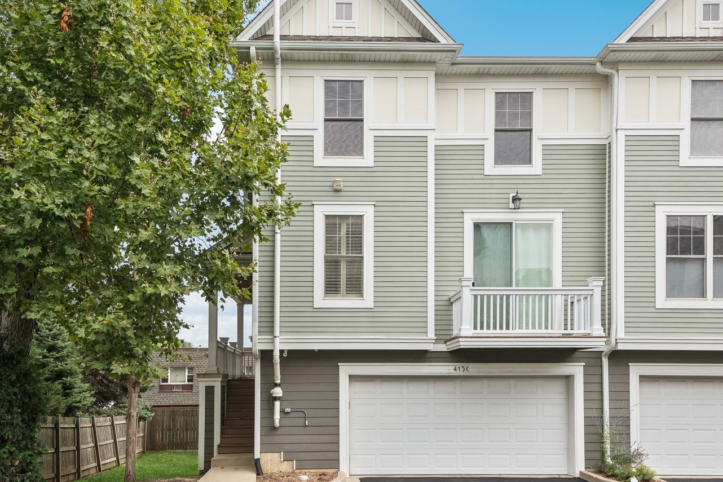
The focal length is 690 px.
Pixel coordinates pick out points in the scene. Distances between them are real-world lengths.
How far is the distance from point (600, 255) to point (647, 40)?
4.10 m

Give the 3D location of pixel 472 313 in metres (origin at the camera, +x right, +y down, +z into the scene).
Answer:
(1.95, 1.26, 12.14)

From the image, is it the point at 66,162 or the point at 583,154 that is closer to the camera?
the point at 66,162

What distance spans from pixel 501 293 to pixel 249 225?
446 centimetres

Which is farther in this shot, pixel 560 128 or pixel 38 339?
pixel 38 339

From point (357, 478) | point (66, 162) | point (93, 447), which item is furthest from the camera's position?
point (93, 447)

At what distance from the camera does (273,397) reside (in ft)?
41.1

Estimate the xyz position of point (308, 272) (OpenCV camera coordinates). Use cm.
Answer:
(-96, 57, 1260)

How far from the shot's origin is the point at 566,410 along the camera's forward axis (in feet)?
42.5

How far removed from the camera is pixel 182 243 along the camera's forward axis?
11011mm

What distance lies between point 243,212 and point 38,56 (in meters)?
3.92

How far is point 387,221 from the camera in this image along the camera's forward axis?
499 inches

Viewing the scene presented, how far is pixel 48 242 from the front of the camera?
33.3 ft

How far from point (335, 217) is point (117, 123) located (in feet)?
13.7

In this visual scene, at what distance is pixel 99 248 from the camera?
1038 cm

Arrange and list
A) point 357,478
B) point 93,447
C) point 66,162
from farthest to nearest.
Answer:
1. point 93,447
2. point 357,478
3. point 66,162

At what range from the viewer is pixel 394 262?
41.5 ft

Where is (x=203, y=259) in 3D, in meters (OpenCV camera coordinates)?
(-2.48, 0.29, 10.98)

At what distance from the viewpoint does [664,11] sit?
12789 millimetres

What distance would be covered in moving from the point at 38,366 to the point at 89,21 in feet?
19.3

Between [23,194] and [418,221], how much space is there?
6476 millimetres

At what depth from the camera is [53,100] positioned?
980 centimetres

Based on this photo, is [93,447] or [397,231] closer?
[397,231]
